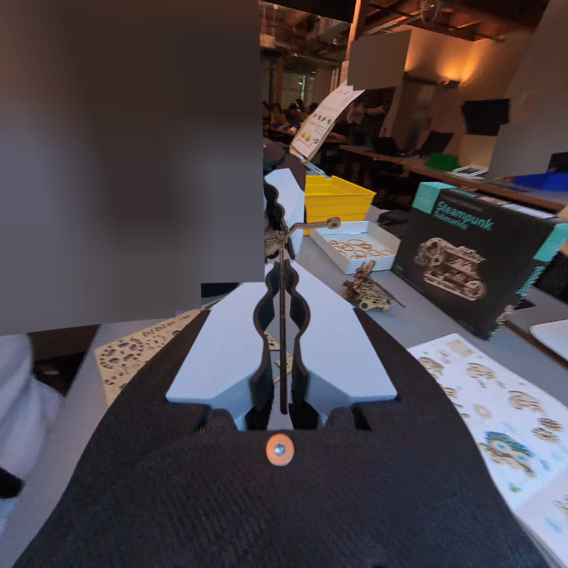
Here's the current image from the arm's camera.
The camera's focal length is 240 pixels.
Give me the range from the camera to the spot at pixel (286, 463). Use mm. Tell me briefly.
50 millimeters.

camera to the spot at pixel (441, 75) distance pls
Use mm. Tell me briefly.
About 4744 millimeters from the camera.

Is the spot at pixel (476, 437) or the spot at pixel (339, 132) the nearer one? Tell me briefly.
The spot at pixel (476, 437) is in front.

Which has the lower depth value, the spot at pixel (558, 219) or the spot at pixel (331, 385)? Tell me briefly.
The spot at pixel (331, 385) is closer.

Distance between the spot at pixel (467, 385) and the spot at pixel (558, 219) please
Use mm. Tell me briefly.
Looks like 208 millimeters.

